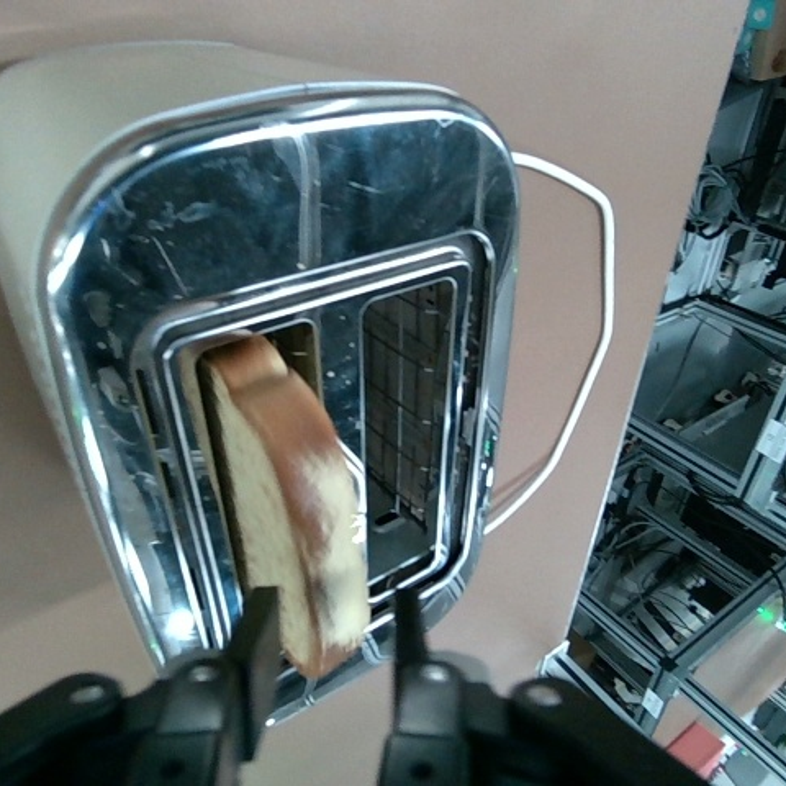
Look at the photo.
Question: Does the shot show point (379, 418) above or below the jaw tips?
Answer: above

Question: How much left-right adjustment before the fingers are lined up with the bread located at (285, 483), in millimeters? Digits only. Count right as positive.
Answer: -13

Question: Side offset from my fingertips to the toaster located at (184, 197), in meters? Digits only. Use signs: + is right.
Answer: -0.03

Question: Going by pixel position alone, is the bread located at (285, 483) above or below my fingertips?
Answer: above

